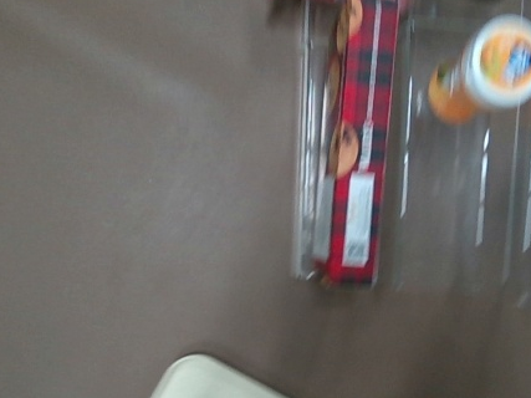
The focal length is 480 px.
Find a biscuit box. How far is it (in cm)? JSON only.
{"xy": [363, 41], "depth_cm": 38.3}
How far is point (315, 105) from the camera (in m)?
0.492
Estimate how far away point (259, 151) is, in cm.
49.6
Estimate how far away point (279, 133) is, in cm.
49.6
